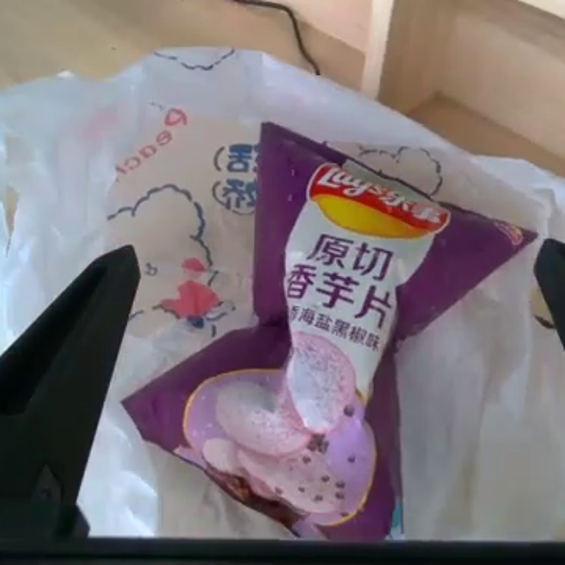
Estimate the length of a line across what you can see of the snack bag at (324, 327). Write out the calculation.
Physical span ≈ 16.4 cm
Opposite edges: (243, 502), (394, 179)
Span in the image = √((394 - 243)² + (502 - 179)²) = 357 px
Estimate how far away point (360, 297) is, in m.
0.217
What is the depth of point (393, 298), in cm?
21.8
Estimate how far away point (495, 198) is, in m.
0.295
